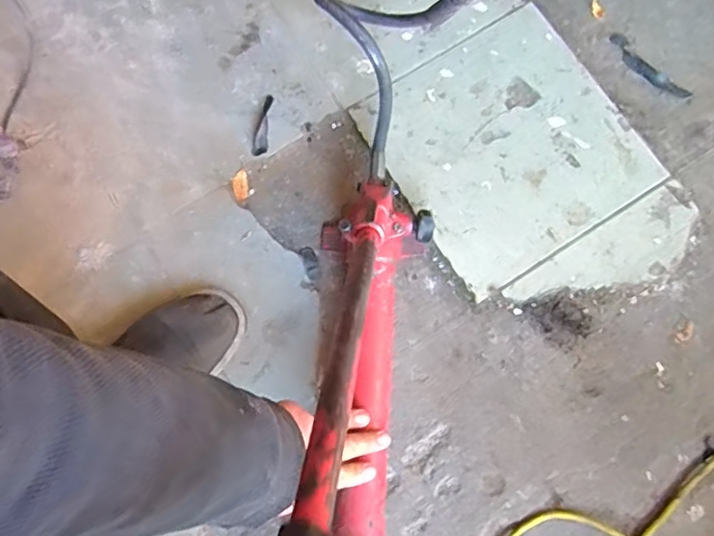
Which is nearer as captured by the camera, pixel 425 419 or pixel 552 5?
pixel 425 419

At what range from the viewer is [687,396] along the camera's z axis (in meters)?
0.698

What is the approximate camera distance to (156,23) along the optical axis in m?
0.800

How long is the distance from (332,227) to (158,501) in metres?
0.471

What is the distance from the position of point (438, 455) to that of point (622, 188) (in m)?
0.405

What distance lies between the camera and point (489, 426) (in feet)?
2.289

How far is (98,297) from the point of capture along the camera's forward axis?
28.51 inches

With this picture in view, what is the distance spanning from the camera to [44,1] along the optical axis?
0.804 m

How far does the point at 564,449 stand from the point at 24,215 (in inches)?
28.55

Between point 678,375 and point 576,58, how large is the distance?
42.7 cm

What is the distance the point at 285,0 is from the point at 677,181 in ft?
1.871

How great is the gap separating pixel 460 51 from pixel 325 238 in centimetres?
31.3

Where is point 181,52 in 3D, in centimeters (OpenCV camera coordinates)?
(-23.6, -29.0, 79.3)

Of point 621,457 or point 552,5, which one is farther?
point 552,5

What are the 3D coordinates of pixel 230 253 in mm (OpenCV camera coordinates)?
(-158, -19, 737)

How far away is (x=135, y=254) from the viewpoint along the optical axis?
0.741 meters

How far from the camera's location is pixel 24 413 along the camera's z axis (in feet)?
0.742

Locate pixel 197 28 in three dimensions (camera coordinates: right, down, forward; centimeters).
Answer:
(-21.7, -32.4, 79.6)

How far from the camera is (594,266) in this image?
0.729m

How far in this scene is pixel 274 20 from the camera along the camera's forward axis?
31.44 inches
